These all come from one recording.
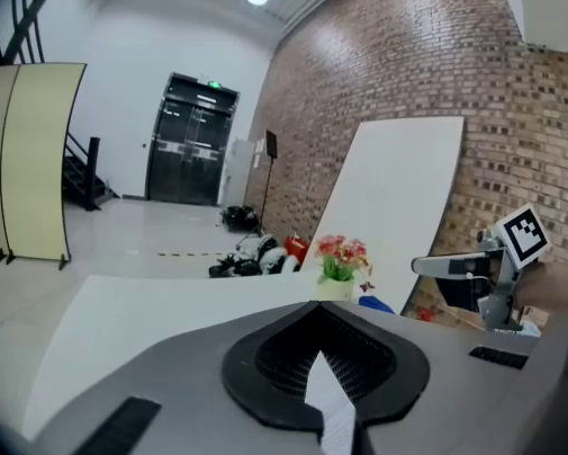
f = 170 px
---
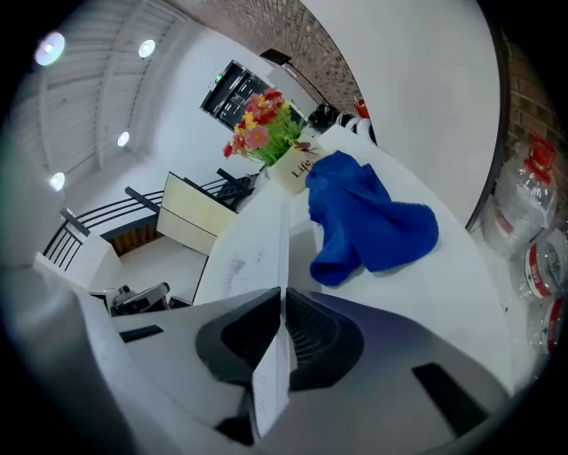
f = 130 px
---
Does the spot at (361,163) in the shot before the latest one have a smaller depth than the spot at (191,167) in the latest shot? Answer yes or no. yes
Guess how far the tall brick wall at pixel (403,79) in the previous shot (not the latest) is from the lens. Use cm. 92.3 cm
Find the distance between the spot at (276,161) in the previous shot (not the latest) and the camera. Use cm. 281.9 cm
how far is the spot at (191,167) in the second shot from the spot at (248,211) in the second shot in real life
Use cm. 609.9 cm
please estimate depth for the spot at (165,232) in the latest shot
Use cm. 262.4 cm
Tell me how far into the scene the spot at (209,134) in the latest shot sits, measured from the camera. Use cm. 398.3 cm
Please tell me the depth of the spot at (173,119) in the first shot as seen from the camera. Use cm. 368.9 cm
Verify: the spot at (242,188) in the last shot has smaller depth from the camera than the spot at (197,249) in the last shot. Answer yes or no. no
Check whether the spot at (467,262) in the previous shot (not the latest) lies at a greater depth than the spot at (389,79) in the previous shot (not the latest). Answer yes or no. no
